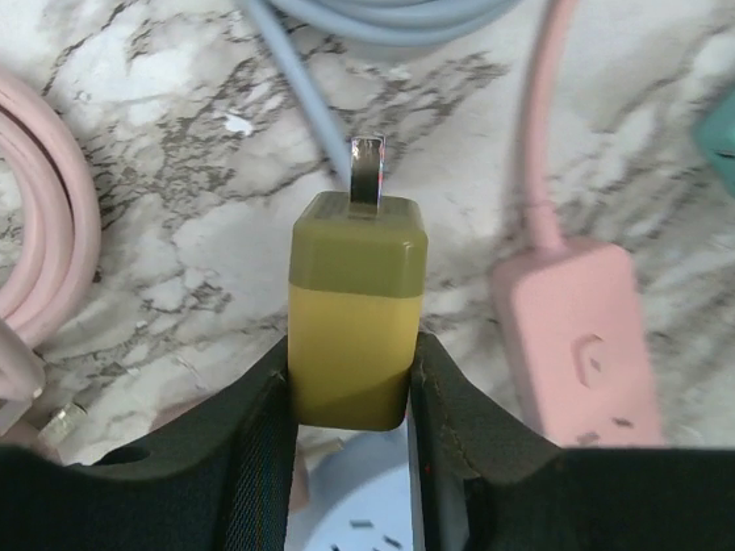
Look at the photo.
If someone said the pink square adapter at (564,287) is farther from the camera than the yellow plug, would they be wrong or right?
right
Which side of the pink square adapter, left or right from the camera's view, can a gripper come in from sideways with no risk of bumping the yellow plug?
right
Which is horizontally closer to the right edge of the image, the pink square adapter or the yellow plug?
the pink square adapter
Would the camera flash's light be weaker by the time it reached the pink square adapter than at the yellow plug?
yes
